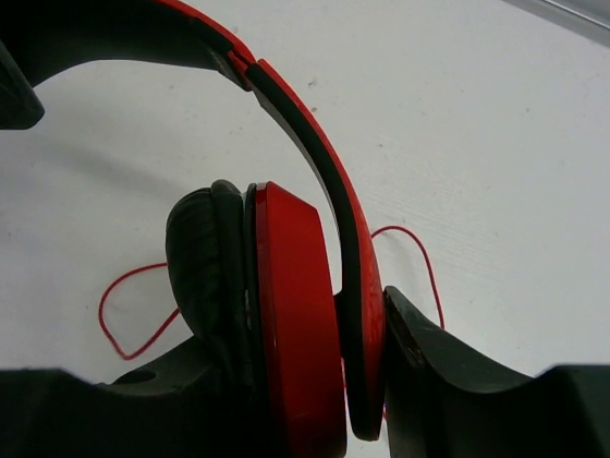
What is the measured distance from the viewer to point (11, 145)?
360 millimetres

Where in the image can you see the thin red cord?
[402,229]

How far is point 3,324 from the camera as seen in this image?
12.94 inches

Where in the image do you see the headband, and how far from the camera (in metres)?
(351, 226), 0.111 metres

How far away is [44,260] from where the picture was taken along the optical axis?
1.123ft

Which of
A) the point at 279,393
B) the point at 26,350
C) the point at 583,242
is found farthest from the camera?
the point at 583,242

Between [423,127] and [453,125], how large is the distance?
3.2cm

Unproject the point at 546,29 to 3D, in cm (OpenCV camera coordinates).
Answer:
(26.4, -21.8, 45.0)

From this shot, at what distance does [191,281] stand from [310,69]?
1.145ft

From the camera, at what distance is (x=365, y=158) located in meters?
0.391

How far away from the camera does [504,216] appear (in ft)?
1.286

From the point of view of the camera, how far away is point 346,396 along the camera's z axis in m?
0.103

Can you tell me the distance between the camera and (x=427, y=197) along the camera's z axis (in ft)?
1.274

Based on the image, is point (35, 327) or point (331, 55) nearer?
point (35, 327)

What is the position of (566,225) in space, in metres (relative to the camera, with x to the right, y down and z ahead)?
(0.252, -0.004, 0.397)

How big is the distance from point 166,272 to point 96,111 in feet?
0.506

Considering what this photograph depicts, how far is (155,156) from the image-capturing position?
0.371 meters

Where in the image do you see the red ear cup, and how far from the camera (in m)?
[301, 335], 0.091 m

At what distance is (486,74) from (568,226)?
0.172m

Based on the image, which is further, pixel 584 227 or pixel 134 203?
pixel 584 227
